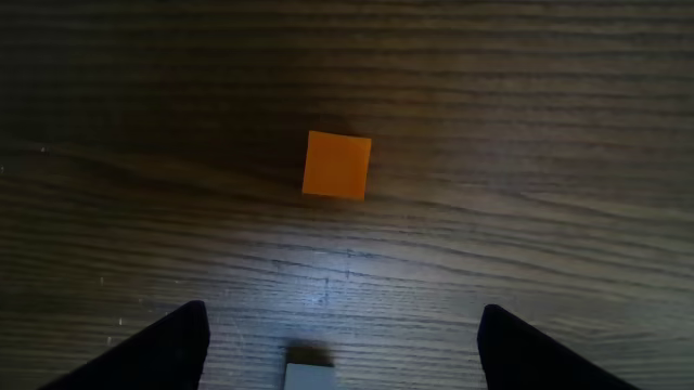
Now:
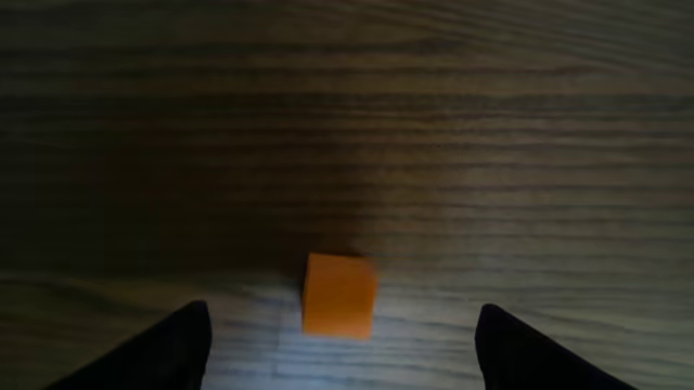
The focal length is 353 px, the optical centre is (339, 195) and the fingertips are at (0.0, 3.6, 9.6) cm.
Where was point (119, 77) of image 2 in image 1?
out of view
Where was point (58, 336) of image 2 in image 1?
[90, 204]
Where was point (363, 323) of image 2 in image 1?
[358, 180]
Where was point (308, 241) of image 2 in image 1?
[309, 122]
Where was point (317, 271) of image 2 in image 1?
[315, 142]
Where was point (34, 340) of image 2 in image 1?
[70, 207]
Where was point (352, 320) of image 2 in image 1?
[347, 182]
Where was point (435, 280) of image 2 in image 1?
[427, 162]
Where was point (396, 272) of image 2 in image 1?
[391, 154]
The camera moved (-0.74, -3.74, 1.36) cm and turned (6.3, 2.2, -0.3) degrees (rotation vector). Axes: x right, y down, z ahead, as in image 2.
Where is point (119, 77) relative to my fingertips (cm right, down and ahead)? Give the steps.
In image 1: out of view, so can't triangulate
Depth by eye ≈ 14.7 cm
Right of the camera = (x - centre x) * depth / focal length = (119 - 339) * 14.7 / 353 = -9.2 cm
Down from the camera = (y - centre y) * depth / focal length = (77 - 195) * 14.7 / 353 = -4.9 cm
From the fingertips = (right, down, depth) - fingertips = (-9.2, -4.9, 14.7) - (0.0, 3.6, 9.6) = (-9.2, -8.5, 5.1) cm
If I closed now, would that point be between the fingertips? no
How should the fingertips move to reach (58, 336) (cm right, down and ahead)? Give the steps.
In image 1: (90, 204)
Lens distortion: small
Without the rotation = (90, 204) rotated by (-6.3, -2.2, 0.3) degrees = (67, 243)
Disparity in y = 243 - 336 = -93 px
Pixels from centre = 243 - 195 = 48 px
Depth = (focal length * move down - pixels from centre * move ahead) / disparity = (353 * (-3.74) - 48 * 1.36) / (-93) = (-1320.22 - 65.28) / (-93) = -1385.5 / (-93) = 14.9 cm
Right of the camera = (x - centre x) * depth / focal length = (58 - 339) * 14.9 / 353 = -11.9 cm
Down from the camera = (y - centre y) * depth / focal length = (336 - 195) * 14.9 / 353 = 6.0 cm
From the fingertips = (right, down, depth) - fingertips = (-11.9, 6.0, 14.9) - (0.0, 3.6, 9.6) = (-11.9, 2.4, 5.3) cm
If I closed now, would that point be between the fingertips? no
